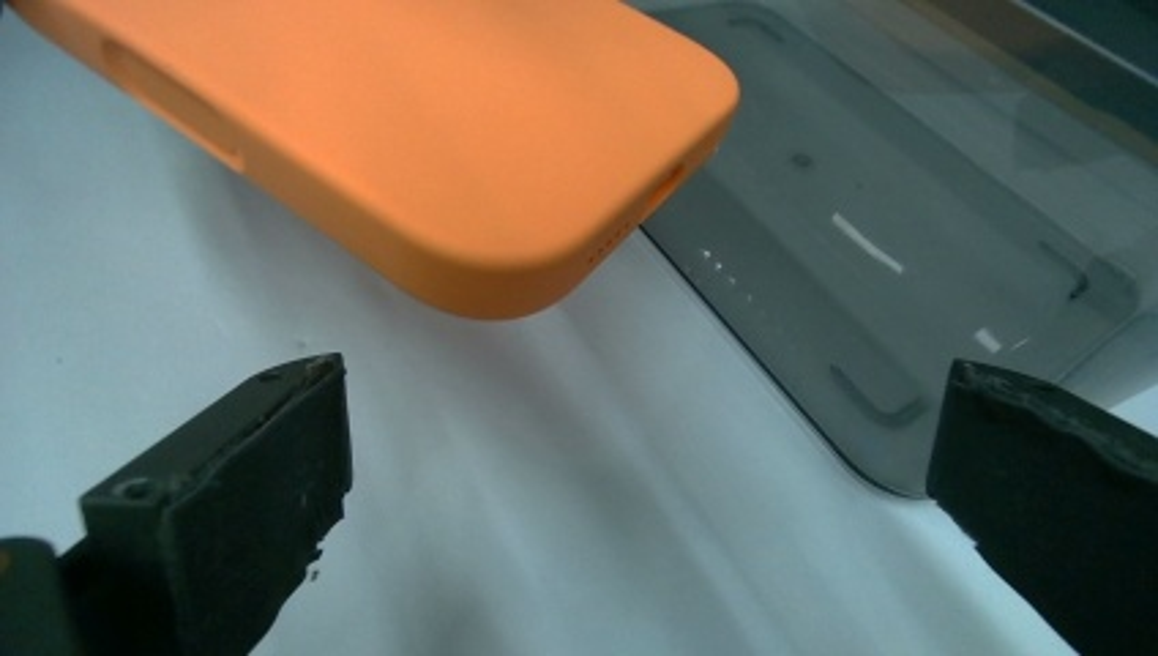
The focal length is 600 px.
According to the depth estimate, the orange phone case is 0.074 metres from the camera.
